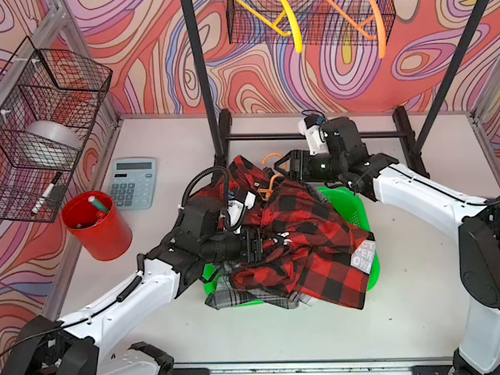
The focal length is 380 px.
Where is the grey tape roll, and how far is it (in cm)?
(56, 144), 71.4 cm
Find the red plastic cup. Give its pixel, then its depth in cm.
(91, 216), 84.6 cm
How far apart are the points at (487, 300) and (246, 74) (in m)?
0.858
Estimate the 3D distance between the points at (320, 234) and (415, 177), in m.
0.245
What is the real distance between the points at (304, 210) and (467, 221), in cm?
37.1
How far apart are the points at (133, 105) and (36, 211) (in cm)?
59.2
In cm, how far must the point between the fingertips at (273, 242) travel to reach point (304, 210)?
9.6
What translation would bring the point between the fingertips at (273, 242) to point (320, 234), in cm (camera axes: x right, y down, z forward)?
9.6, -2.7, -4.0
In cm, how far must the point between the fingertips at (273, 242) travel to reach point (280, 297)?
12.2
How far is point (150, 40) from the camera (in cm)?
106.1
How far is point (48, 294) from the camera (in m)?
0.916
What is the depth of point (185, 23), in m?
0.753
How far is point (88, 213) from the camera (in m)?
0.858
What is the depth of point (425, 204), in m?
0.576
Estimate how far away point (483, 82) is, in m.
1.186
